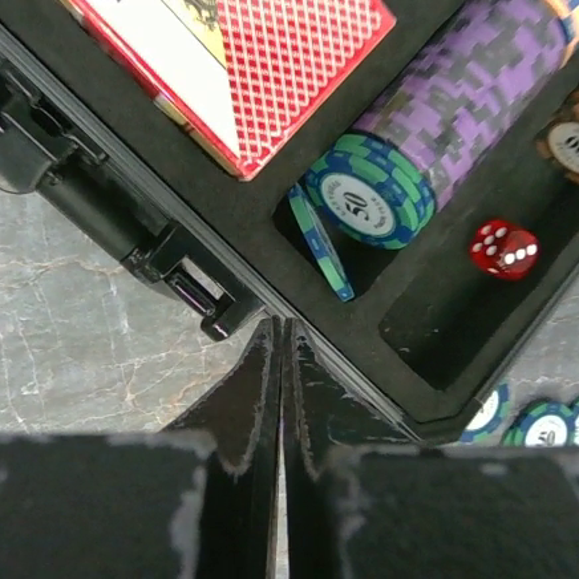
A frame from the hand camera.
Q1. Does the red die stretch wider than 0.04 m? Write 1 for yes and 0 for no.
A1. 0

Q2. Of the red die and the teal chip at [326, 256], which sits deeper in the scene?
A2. red die

